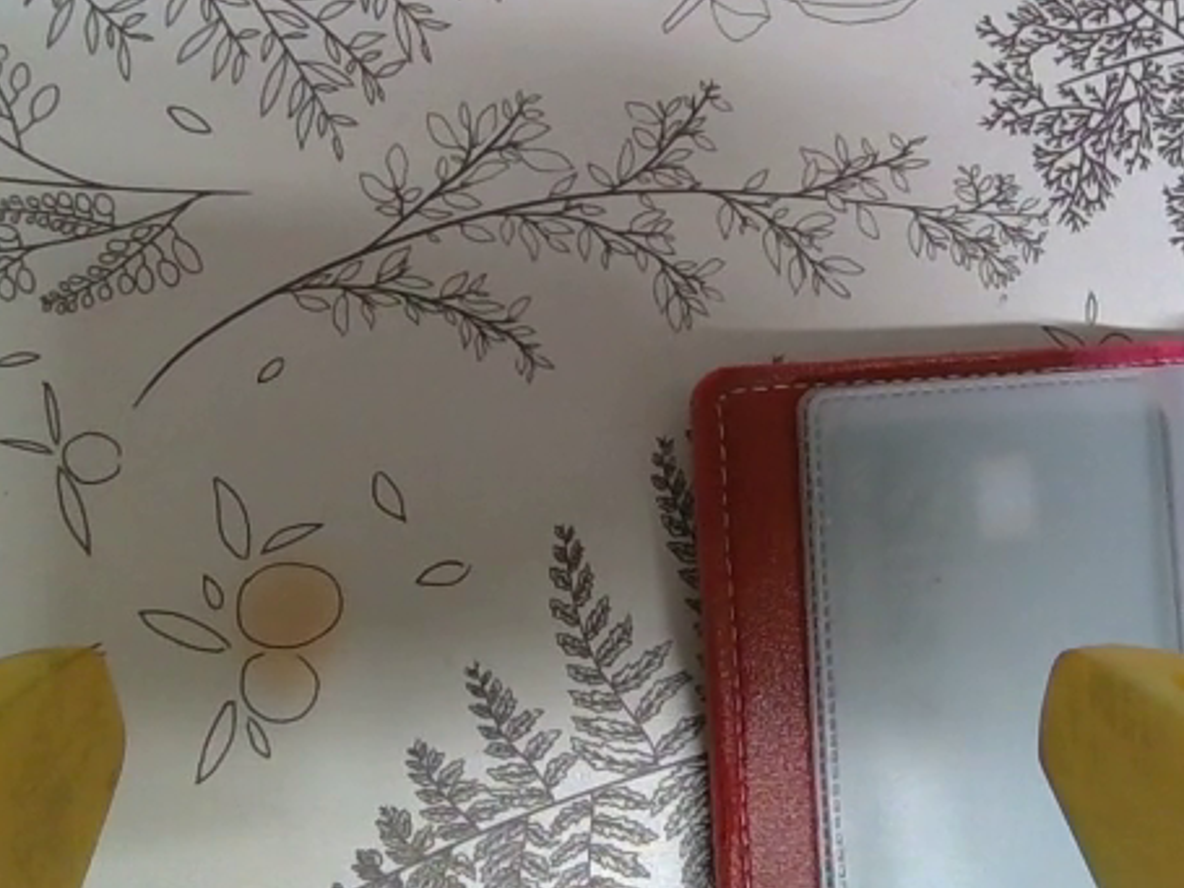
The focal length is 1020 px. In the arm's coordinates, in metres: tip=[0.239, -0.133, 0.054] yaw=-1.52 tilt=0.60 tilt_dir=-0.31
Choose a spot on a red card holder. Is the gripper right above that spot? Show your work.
Red card holder: at (750, 459)
Going straight down, the gripper lands at: (541, 610)
Gap right in the picture: about 0.027 m
Gap up in the picture: about 0.020 m
Picture right, in the arm's axes = (cos(yaw), sin(yaw)) = (cos(-1.52), sin(-1.52)) = (0.051, -0.999)
Picture up, in the arm's axes = (-sin(yaw), cos(yaw)) = (0.999, 0.051)
Move = gap right * picture right + gap up * picture up = 0.027 * (0.051, -0.999) + 0.020 * (0.999, 0.051) = (0.021, -0.026) m
Target = tip + move = (0.239, -0.133) + (0.021, -0.026) = (0.260, -0.159) m
Distance to move = sqrt(0.021^2 + (-0.026)^2) = 0.033 m
Lined up (within 0.02 m)? 0.033 >= 0.02, so no
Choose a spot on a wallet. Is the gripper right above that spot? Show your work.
Wallet: at (922, 524)
Going straight down, the gripper lands at: (541, 610)
Gap right in the picture: about 0.052 m
Gap up in the picture: about 0.010 m
Picture right, in the arm's axes = (cos(yaw), sin(yaw)) = (cos(-1.52), sin(-1.52)) = (0.051, -0.999)
Picture up, in the arm's axes = (-sin(yaw), cos(yaw)) = (0.999, 0.051)
Move = gap right * picture right + gap up * picture up = 0.052 * (0.051, -0.999) + 0.010 * (0.999, 0.051) = (0.013, -0.051) m
Target = tip + move = (0.239, -0.133) + (0.013, -0.051) = (0.252, -0.184) m
Distance to move = sqrt(0.013^2 + (-0.051)^2) = 0.053 m
Lined up (within 0.02 m)? 0.053 >= 0.02, so no
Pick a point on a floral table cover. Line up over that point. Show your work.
Floral table cover: at (305, 100)
Going straight down, the gripper lands at: (541, 610)
Gap right in the picture: about -0.031 m
Gap up in the picture: about 0.068 m
Picture right, in the arm's axes = (cos(yaw), sin(yaw)) = (cos(-1.52), sin(-1.52)) = (0.051, -0.999)
Picture up, in the arm's axes = (-sin(yaw), cos(yaw)) = (0.999, 0.051)
Move = gap right * picture right + gap up * picture up = -0.031 * (0.051, -0.999) + 0.068 * (0.999, 0.051) = (0.066, 0.034) m
Target = tip + move = (0.239, -0.133) + (0.066, 0.034) = (0.305, -0.099) m
Distance to move = sqrt(0.066^2 + 0.034^2) = 0.074 m
Lined up already (within 0.02 m)? 0.074 >= 0.02, so no
